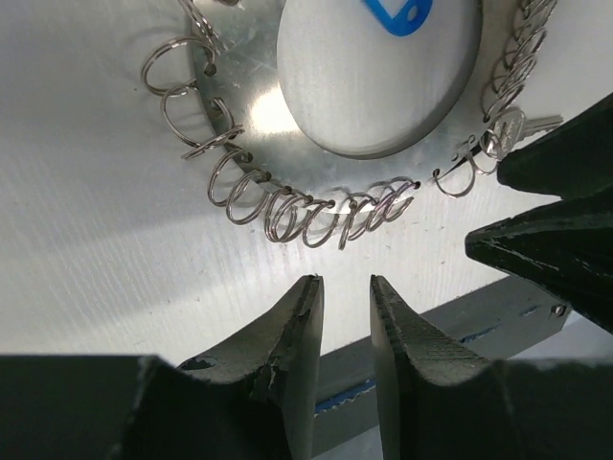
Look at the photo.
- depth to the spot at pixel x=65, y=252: 16 centimetres.
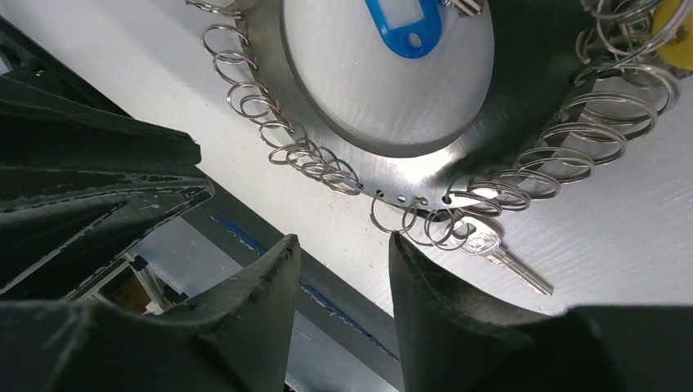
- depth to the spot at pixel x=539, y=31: 9 centimetres.
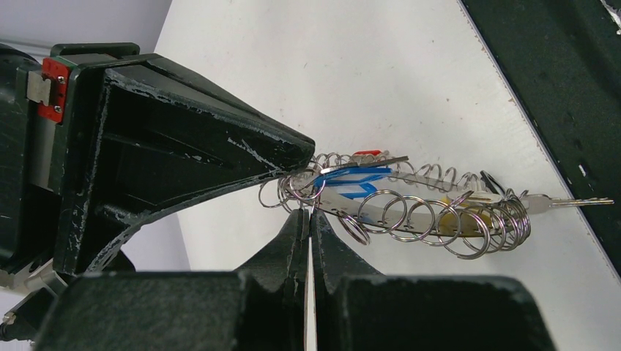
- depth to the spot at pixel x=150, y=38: 75 centimetres.
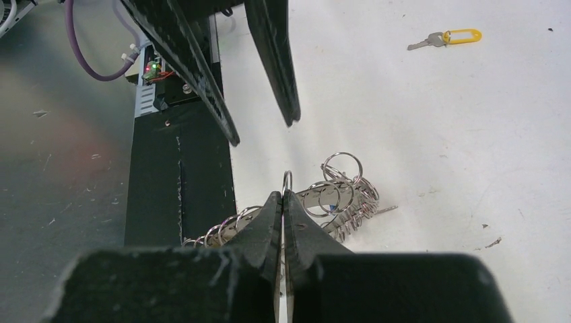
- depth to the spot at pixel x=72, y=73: 46 centimetres.
